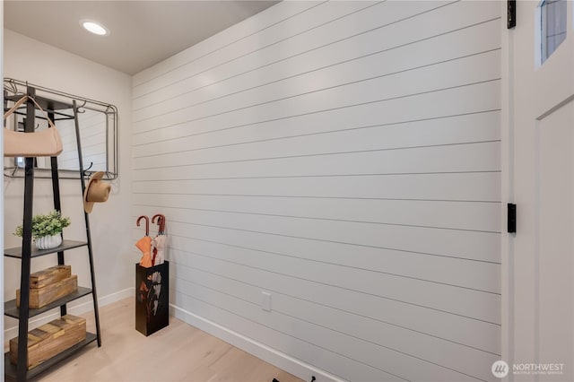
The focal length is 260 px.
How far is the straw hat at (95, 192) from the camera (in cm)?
193.1
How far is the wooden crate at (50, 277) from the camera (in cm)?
181.2
